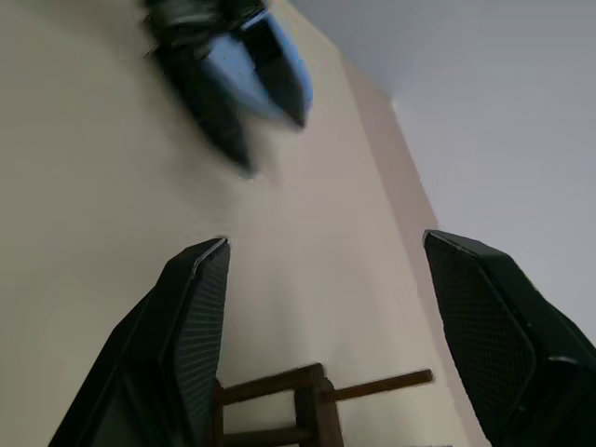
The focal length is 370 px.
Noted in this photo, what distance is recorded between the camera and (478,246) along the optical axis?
0.081 metres

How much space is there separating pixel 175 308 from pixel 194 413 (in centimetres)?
2.1

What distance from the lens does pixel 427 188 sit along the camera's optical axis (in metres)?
0.709

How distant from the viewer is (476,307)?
0.074 meters

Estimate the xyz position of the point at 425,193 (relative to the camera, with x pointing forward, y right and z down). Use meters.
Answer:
(0.712, 0.257, -0.058)

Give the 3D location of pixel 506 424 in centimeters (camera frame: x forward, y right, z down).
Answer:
(6.5, 3.8, 3.6)

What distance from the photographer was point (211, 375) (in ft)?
0.269

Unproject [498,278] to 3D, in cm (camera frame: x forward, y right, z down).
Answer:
(6.8, 3.9, 1.0)

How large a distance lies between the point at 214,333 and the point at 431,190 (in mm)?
686

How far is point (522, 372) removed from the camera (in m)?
0.060

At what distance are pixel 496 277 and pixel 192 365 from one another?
0.196 ft

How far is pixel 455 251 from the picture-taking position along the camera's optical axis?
3.26 inches

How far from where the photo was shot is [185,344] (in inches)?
2.57

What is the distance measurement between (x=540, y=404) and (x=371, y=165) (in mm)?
531

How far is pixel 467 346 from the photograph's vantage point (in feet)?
0.256

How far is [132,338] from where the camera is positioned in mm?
63
